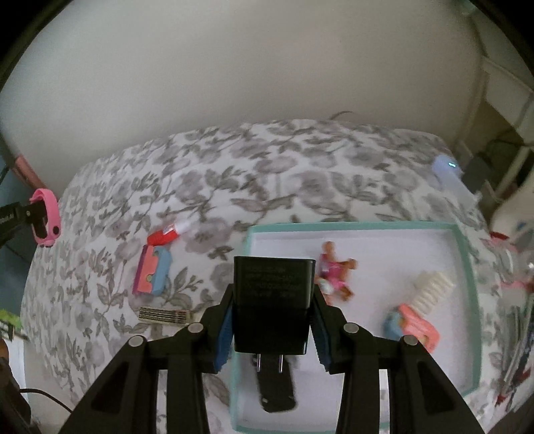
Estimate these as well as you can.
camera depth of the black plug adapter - 4 inches
